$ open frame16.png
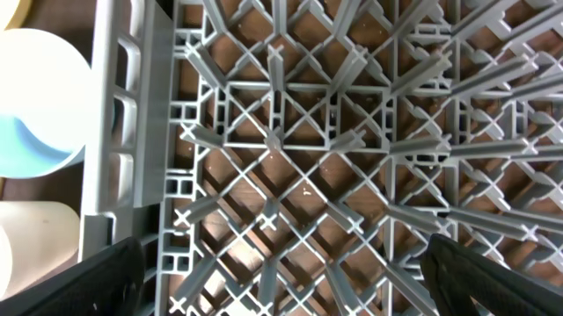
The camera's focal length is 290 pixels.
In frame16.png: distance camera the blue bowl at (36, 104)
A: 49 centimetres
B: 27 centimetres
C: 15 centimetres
B
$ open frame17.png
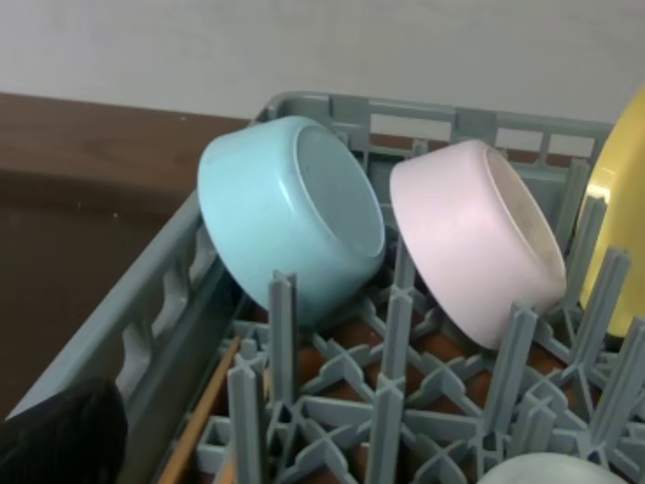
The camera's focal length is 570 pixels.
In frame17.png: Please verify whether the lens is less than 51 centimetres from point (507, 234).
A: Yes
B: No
A
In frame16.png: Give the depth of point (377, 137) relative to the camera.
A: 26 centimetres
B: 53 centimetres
A
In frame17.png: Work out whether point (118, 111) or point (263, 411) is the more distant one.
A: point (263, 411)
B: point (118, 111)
B
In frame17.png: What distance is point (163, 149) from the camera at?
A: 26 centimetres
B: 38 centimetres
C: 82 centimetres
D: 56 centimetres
D
